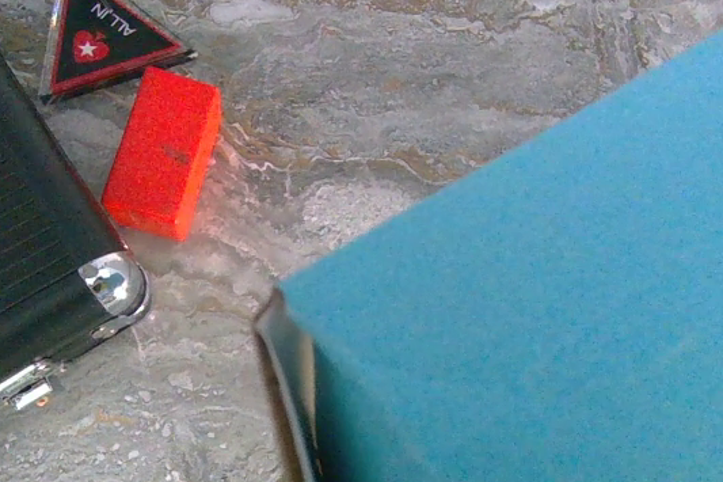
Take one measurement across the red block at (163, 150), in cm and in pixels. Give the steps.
Real size ≈ 6.4 cm
Endpoints: (141, 230), (185, 78)
Size in pixels = √((185 - 141)² + (230 - 78)²) = 158 px
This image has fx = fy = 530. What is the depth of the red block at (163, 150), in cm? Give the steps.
Distance = focal length × real size / size in pixels = 530 × 6.4 / 158 = 21.5 cm
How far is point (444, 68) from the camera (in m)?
0.27
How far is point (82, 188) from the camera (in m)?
0.17
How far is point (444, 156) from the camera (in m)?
0.27
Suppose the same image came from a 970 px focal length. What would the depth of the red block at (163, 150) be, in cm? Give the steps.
Distance = focal length × real size / size in pixels = 970 × 6.4 / 158 = 39.3 cm
